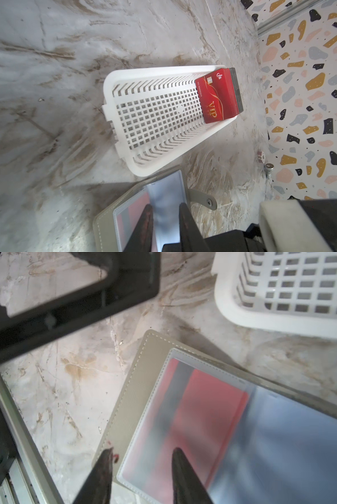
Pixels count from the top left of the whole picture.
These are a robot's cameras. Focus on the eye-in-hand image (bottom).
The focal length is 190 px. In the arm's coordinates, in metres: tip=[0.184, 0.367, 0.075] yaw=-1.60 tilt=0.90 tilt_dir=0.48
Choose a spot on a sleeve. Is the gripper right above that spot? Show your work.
Sleeve: pixel (207, 411)
Spot straight below the gripper: (170, 449)
Error right in the picture ≈ 0.023 m
Error up in the picture ≈ 0.022 m
Picture right, in the arm's axes = (cos(yaw), sin(yaw)) = (cos(-1.60), sin(-1.60)) = (-0.029, -1.000)
Picture up, in the arm's axes = (-sin(yaw), cos(yaw)) = (1.000, -0.029)
Move = error right × picture right + error up × picture up = 0.023 × (-0.029, -1.000) + 0.022 × (1.000, -0.029) = (0.021, -0.024) m
New position = tip + move = (0.184, 0.367) + (0.021, -0.024) = (0.205, 0.343) m
Distance to move = √(0.021² + (-0.024)²) = 0.032 m
Lined up (within 0.02 m)? 0.032 ≥ 0.02, so no
